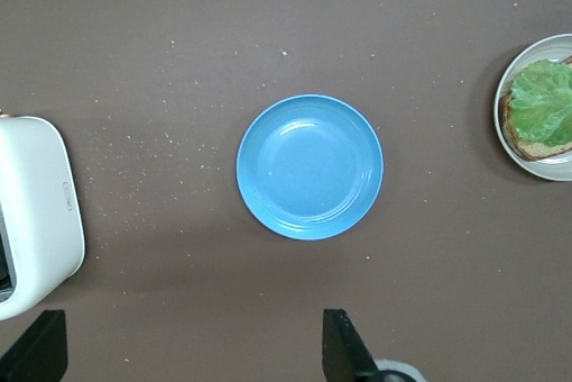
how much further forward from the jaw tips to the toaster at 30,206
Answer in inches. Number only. 12.1
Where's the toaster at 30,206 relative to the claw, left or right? left
